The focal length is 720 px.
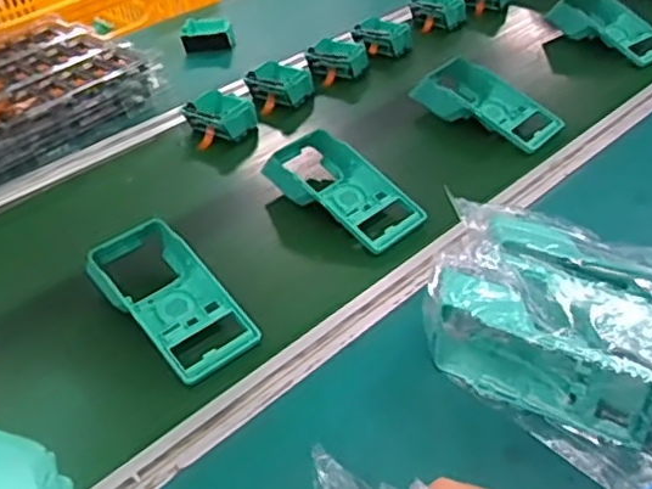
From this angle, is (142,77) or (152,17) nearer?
(142,77)

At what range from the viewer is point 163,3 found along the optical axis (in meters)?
1.326

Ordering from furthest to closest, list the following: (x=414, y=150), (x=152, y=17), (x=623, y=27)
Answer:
(x=152, y=17) > (x=623, y=27) > (x=414, y=150)

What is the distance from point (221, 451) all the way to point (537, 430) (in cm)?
24.4

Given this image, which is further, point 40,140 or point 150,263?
point 40,140

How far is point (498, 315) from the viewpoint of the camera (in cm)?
53.9

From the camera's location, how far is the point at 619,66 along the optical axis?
1.051m

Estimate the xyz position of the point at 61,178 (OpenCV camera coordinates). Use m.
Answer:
(-0.324, -0.081, 0.896)

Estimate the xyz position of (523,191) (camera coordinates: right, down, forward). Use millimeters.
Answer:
(231, -62, 833)

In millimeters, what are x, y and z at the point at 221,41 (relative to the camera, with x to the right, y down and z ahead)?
(-161, -314, 1123)

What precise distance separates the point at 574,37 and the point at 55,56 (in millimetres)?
772

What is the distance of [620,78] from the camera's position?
1.056 m

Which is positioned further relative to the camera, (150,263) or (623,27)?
(623,27)

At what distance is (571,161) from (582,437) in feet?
1.254

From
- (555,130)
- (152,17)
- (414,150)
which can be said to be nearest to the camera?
(555,130)

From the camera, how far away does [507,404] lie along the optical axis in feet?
1.891

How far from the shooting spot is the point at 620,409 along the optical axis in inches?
21.80

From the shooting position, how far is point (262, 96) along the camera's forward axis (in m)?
0.997

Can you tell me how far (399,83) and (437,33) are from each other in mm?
177

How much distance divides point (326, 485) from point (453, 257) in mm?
235

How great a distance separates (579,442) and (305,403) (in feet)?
0.708

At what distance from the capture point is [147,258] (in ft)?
2.396

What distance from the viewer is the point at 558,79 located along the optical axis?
1086 millimetres
